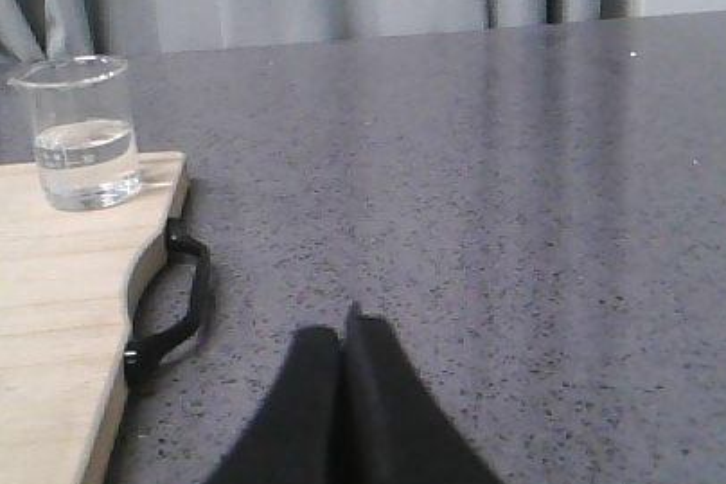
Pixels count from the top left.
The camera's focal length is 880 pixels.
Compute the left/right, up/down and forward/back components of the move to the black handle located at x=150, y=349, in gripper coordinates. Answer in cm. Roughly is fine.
6 left, 10 down, 15 forward
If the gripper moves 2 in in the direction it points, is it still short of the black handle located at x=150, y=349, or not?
Yes.
